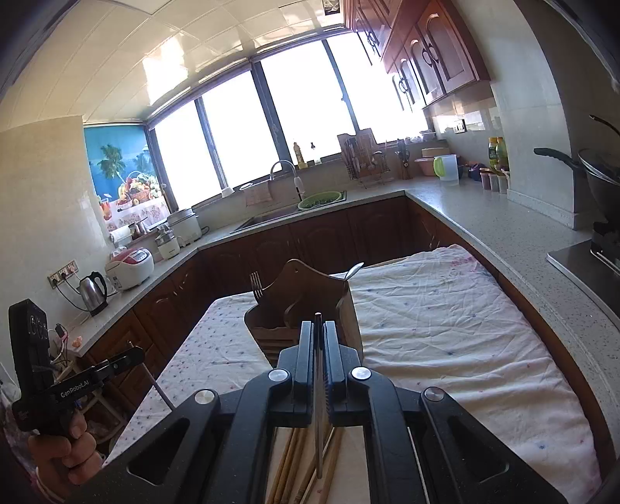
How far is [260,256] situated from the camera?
1519 millimetres

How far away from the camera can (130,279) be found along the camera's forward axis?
1.077 meters

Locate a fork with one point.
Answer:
(256, 283)

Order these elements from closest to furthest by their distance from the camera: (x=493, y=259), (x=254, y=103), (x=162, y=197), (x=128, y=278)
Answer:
(x=493, y=259)
(x=128, y=278)
(x=254, y=103)
(x=162, y=197)

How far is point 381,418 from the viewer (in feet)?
0.178

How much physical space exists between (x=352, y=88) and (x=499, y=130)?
4.316 ft

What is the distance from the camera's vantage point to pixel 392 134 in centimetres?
169.8

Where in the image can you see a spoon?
(355,270)

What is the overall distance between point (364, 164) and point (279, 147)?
814 millimetres

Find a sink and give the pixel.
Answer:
(287,213)

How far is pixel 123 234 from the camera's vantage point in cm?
141.1

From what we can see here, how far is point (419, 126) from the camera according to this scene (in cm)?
160.2

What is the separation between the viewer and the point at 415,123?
1596mm

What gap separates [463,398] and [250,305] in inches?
22.24

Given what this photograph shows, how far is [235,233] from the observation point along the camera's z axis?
4.999 feet

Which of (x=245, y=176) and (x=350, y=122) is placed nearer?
(x=350, y=122)

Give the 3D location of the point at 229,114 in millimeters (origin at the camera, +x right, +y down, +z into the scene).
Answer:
(-794, -1405, 1798)

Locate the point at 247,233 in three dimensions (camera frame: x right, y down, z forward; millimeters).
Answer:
(-428, -207, 1460)

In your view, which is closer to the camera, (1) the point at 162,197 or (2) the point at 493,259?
(2) the point at 493,259

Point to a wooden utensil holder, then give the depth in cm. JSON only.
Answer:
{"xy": [306, 310], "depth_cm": 33.1}

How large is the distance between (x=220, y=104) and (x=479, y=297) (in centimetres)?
242.8
